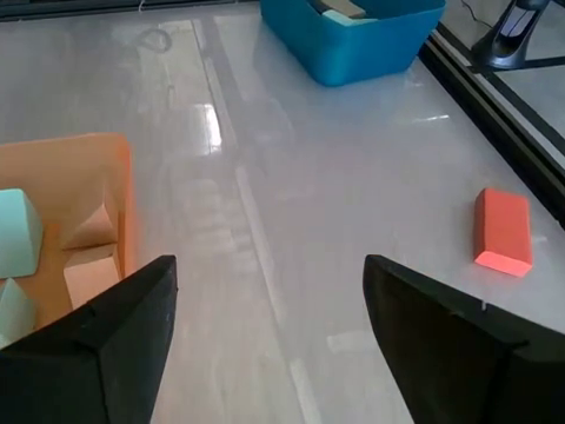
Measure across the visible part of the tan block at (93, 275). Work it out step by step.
Real size: about 3.0 cm
Edges: (66, 282), (118, 269)
Apparent size = sqrt((118 - 66)^2 + (282 - 269)^2) = 54 px
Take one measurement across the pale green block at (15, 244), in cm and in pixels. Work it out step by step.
Real size: about 5.7 cm
Edges: (5, 190), (21, 275)
Apparent size = sqrt((21 - 5)^2 + (275 - 190)^2) = 86 px
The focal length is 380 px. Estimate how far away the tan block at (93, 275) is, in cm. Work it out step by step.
Depth = focal length * real size / apparent size = 380 * 3.0 / 54 = 21.1 cm
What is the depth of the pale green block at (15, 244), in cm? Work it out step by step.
Depth = focal length * real size / apparent size = 380 * 5.7 / 86 = 25.2 cm
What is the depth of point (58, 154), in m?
0.244
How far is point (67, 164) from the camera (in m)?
0.248
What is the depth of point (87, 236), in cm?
25.1
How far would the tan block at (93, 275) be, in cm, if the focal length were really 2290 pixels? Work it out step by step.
Depth = focal length * real size / apparent size = 2290 * 3.0 / 54 = 127.2 cm
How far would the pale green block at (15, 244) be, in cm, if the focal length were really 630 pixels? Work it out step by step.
Depth = focal length * real size / apparent size = 630 * 5.7 / 86 = 41.8 cm
